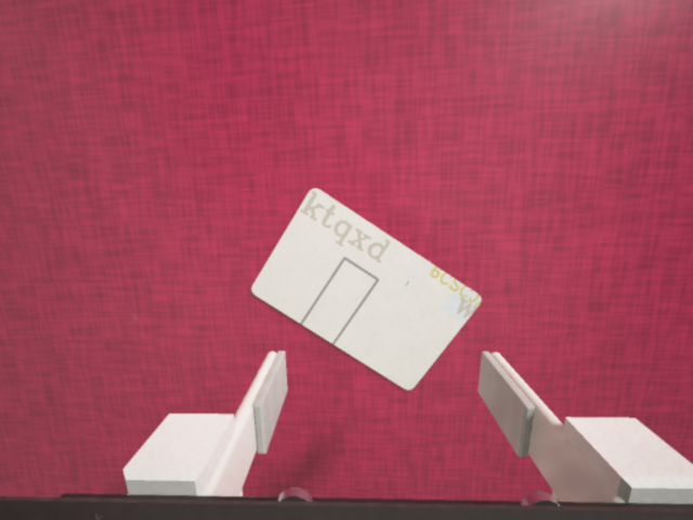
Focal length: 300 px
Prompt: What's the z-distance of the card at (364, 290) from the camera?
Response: around 13 cm

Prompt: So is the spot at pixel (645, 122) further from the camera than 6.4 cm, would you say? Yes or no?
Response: yes

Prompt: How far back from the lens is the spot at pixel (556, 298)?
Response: around 13 cm

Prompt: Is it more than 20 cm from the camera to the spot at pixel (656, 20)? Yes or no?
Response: no

